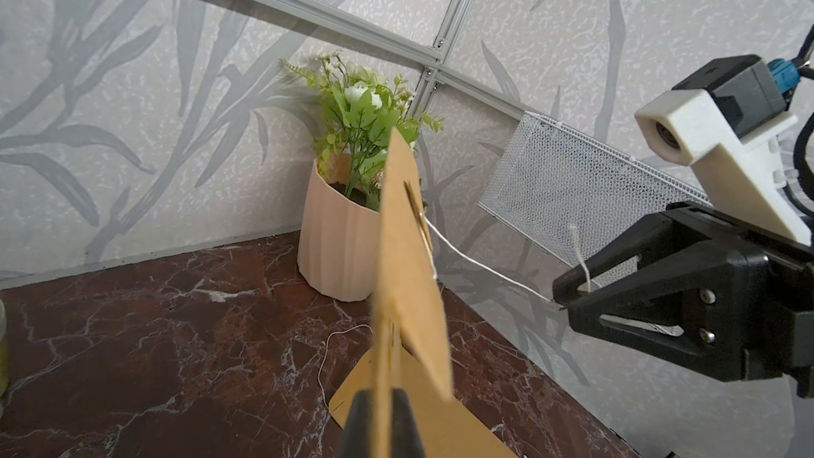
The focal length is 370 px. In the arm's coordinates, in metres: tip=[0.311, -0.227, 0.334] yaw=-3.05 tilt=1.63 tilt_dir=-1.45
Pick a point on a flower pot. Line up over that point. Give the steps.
Flower pot: pixel (342, 224)
Spot straight below the gripper: (382, 408)
Offset right in the image ≈ -0.001 m
Offset up in the image ≈ 0.417 m
Image right, in the arm's axes = (cos(yaw), sin(yaw)) = (cos(-3.05), sin(-3.05)) = (-0.996, -0.091)
Image up, in the arm's axes = (-sin(yaw), cos(yaw)) = (0.091, -0.996)
Move = offset right × image right + offset up × image up = -0.001 × (-0.996, -0.091) + 0.417 × (0.091, -0.996) = (0.039, -0.415) m
New position = tip + move = (0.311, -0.227) + (0.039, -0.415) = (0.350, -0.642) m
Distance to move = √(0.039² + (-0.415)²) = 0.417 m
Lined up before moving (within 0.02 m)? 0.417 ≥ 0.02, so no
